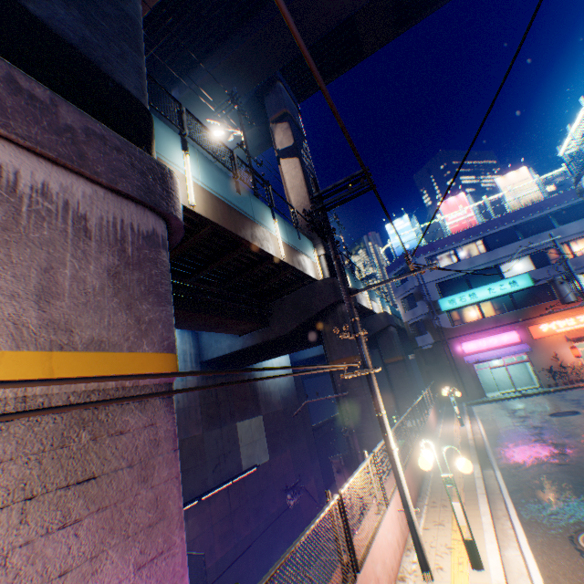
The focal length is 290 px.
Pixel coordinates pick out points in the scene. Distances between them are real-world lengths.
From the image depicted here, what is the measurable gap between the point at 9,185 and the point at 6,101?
1.28 metres

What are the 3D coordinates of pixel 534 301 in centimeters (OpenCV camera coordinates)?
(2197, 87, 2648)

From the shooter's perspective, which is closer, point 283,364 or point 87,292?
point 87,292

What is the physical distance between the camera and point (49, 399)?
3400 mm

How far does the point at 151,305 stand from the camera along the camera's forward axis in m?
4.98

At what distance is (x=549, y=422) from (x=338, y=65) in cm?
2667

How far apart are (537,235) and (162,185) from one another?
107ft

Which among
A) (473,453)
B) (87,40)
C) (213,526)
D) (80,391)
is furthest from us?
(213,526)

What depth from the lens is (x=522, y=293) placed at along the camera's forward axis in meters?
27.0

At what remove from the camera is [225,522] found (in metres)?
16.0

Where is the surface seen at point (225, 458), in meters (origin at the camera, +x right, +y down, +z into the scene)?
(-3.96, 9.98, 17.50)

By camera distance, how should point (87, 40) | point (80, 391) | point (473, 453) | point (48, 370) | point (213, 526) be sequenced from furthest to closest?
point (213, 526) > point (473, 453) > point (87, 40) > point (80, 391) > point (48, 370)

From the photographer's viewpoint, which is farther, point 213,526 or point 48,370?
point 213,526

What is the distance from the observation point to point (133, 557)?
3.59 metres

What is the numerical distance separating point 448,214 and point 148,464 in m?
34.3

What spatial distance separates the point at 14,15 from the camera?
4574 mm

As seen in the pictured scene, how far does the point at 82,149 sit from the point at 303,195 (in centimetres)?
1418

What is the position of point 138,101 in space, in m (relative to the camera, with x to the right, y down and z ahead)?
(-3.41, -4.22, 6.48)

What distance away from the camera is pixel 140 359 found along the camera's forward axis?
4.47m

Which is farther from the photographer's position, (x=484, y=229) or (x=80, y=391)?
(x=484, y=229)

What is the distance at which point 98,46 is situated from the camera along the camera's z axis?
605cm

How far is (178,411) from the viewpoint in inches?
622

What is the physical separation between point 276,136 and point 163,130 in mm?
13391
